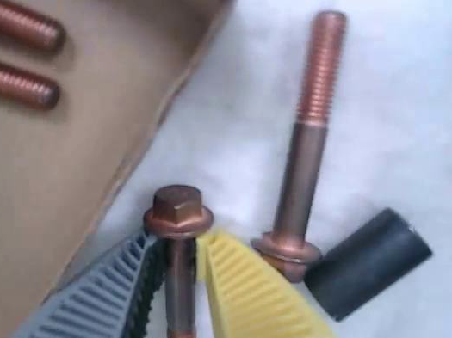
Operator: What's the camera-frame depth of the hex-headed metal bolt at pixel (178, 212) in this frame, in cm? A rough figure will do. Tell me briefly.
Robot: Maybe 12 centimeters.
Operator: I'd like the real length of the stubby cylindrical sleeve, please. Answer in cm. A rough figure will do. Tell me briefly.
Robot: Roughly 4 centimeters.
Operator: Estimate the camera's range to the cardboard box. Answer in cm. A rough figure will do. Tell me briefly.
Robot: The camera is 16 centimeters from the cardboard box.
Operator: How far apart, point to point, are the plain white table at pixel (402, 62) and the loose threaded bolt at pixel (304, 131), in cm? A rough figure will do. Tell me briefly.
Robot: That's roughly 4 centimeters.
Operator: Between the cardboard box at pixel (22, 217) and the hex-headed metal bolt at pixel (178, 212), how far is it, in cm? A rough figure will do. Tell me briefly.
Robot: That's roughly 8 centimeters.
